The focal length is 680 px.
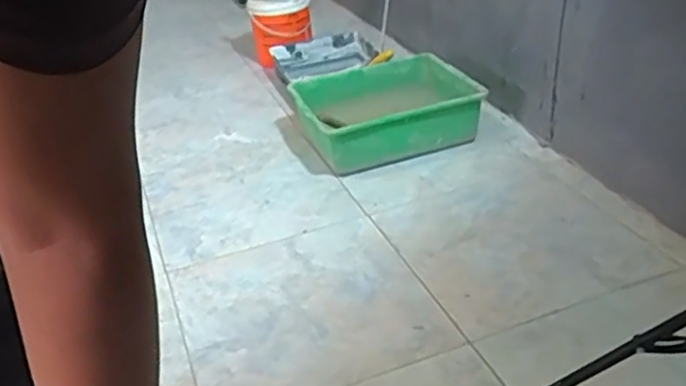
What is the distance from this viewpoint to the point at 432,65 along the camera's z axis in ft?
5.494

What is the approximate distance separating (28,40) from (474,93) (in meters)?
1.265

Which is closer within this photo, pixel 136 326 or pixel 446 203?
pixel 136 326

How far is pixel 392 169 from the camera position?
4.842ft

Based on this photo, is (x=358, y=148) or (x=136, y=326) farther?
(x=358, y=148)

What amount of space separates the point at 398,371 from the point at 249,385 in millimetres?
214

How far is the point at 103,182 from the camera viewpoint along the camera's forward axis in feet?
1.275

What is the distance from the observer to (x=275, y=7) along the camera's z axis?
2.029 m

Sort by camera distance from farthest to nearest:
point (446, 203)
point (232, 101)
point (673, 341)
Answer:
1. point (232, 101)
2. point (446, 203)
3. point (673, 341)

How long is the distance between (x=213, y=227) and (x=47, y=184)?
3.234ft

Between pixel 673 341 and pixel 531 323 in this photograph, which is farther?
pixel 531 323

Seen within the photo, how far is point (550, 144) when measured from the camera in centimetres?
148.3

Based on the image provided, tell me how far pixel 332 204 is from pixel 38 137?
3.295 feet

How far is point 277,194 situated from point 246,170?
0.124 metres

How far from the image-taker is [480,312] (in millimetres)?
1065

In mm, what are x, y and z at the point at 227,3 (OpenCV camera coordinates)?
(-430, -705, 2544)

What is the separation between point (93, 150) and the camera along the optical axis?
382mm

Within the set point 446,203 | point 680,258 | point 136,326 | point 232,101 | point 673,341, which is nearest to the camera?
point 136,326

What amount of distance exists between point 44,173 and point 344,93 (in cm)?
129.2

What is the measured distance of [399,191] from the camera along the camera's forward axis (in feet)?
4.658

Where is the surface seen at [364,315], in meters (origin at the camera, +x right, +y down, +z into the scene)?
(0.035, 0.194, 1.082)

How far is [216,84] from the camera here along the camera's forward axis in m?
1.971

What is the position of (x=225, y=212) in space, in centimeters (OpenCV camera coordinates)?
(-23.9, 4.0, 139.5)
